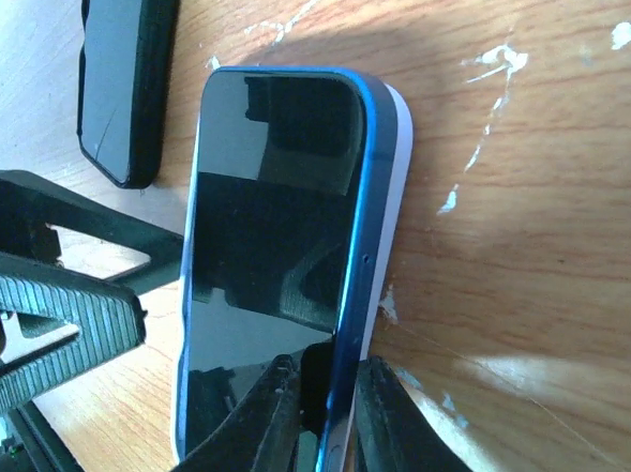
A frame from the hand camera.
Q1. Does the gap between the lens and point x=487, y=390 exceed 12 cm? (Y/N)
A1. N

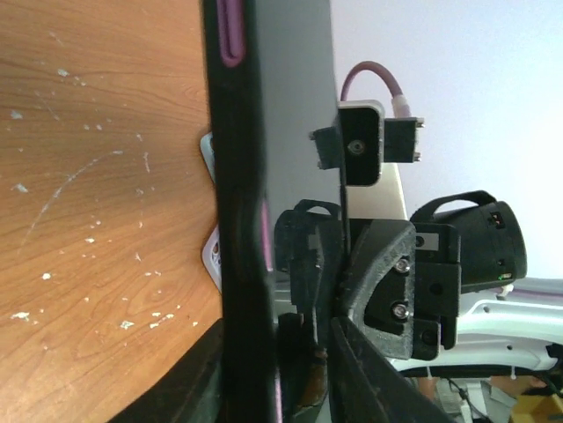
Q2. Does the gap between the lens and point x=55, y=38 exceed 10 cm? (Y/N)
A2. Y

